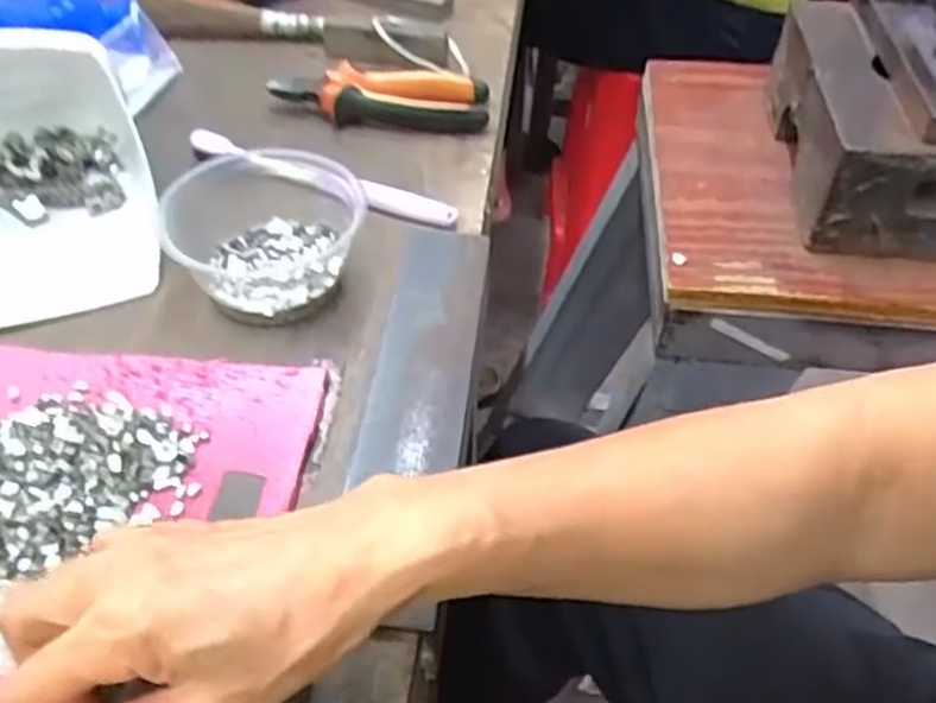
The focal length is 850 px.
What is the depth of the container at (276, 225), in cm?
47.5
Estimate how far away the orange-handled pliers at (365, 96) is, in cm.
60.5
